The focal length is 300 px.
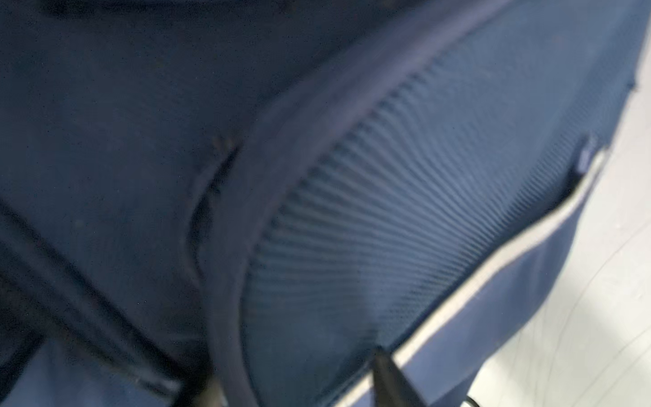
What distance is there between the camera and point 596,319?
1.877ft

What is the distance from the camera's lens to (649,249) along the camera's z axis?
53.6 cm

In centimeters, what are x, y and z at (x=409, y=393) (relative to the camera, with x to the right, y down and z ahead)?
(1.9, 4.2, 7.5)

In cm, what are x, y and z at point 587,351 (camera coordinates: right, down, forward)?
(45.1, 24.0, 57.7)

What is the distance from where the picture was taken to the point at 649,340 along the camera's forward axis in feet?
1.743

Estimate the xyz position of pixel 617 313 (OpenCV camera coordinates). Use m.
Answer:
(0.480, 0.170, 0.555)

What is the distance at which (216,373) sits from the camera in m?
0.075

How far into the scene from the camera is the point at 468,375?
17.1cm

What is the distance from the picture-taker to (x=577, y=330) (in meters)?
0.588

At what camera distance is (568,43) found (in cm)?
7.6

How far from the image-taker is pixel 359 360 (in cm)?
10.2

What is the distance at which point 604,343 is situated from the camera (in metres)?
0.564
